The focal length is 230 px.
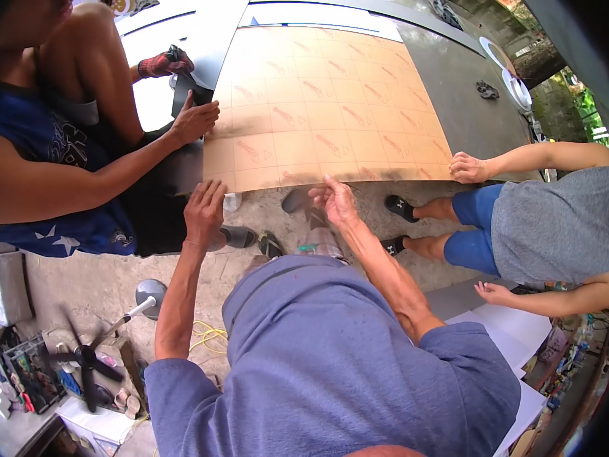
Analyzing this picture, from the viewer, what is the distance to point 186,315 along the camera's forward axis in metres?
0.39

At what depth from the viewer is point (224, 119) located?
0.53m

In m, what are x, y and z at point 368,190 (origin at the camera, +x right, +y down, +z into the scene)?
(0.408, -0.239, 1.429)

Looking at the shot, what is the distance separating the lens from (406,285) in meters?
0.41

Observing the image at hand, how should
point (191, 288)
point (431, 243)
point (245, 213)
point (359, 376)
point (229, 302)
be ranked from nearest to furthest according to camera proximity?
point (359, 376)
point (191, 288)
point (229, 302)
point (431, 243)
point (245, 213)

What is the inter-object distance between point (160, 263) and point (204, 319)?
0.44 meters

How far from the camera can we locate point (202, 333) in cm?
124.7

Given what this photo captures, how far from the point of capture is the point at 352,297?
1.137ft

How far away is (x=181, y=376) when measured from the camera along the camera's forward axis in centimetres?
25.0

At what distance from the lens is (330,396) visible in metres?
0.17

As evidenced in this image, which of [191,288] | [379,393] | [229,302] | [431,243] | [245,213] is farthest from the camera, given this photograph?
[245,213]

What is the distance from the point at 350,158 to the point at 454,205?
0.64 meters

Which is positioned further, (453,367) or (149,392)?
(149,392)

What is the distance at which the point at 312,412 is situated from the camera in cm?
16.3

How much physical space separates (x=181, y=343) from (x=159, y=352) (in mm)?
52

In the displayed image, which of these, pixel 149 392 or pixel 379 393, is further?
pixel 149 392

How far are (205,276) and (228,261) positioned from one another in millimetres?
174

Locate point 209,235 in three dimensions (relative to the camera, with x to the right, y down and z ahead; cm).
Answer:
(-19.5, 1.3, 45.5)

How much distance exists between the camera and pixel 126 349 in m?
1.08

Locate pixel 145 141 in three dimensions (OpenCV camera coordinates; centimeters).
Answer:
(-36.8, -20.9, 43.0)

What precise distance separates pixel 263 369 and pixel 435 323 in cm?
25.7

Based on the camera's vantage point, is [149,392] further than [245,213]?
No

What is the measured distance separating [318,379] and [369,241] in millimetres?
325
